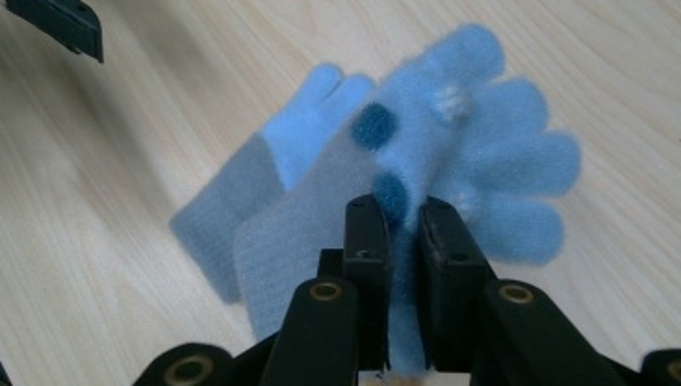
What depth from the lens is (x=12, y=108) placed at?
24.9 cm

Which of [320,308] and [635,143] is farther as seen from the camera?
[635,143]

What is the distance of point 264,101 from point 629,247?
0.207m

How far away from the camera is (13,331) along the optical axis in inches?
8.53

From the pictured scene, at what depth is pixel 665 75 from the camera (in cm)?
21.0

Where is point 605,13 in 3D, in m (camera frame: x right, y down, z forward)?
(0.150, -0.101, 0.222)

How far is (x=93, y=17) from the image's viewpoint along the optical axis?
0.581 feet

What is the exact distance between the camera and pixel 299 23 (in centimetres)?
24.1

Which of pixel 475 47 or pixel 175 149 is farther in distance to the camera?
pixel 175 149

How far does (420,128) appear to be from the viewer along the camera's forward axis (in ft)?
0.290

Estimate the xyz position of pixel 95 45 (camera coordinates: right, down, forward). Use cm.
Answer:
(-10.9, -6.6, 18.4)

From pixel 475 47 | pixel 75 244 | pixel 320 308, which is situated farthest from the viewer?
pixel 75 244

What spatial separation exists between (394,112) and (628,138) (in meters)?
0.183

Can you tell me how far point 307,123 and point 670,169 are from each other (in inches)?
7.47

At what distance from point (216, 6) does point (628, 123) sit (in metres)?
0.245

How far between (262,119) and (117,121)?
8.6 centimetres

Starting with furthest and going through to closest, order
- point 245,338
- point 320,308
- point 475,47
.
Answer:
1. point 245,338
2. point 475,47
3. point 320,308

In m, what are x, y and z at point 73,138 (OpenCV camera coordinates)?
(-0.155, -0.032, 0.239)

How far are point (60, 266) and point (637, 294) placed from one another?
11.73 inches

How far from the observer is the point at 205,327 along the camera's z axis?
0.678ft

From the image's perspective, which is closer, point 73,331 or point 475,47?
point 475,47

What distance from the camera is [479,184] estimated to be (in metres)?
0.100

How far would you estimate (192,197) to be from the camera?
0.224m
